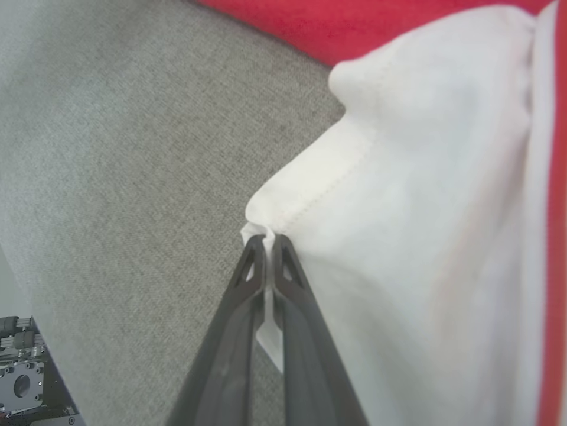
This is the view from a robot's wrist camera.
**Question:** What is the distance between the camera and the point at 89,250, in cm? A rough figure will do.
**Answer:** 12 centimeters.

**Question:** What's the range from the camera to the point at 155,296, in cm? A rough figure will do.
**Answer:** 11 centimeters.

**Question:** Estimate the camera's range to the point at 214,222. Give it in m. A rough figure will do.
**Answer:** 0.10 meters.

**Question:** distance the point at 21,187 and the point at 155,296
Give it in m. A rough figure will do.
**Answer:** 0.11 meters.

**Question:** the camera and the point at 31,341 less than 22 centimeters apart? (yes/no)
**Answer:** No.

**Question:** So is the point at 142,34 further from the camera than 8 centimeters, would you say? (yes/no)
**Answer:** Yes.

